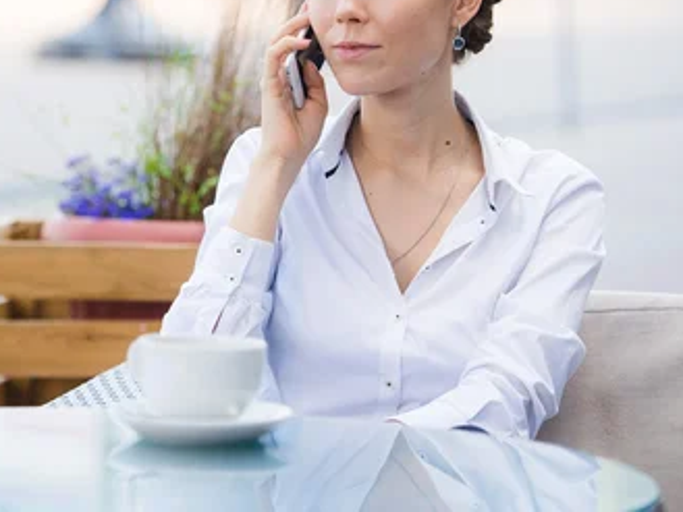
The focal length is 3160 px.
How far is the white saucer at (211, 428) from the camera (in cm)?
361.1
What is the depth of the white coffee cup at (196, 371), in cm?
361.1
